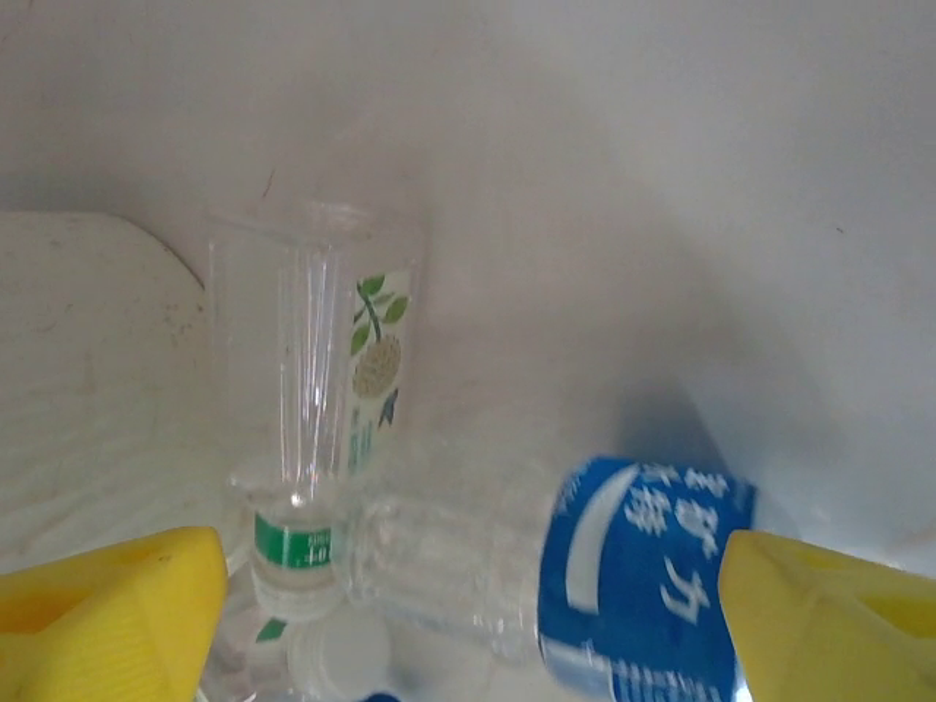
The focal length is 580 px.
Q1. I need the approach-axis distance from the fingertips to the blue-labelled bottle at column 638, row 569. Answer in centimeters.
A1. 2.8 cm from the fingertips.

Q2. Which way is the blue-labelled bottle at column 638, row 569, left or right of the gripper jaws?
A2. Should be right.

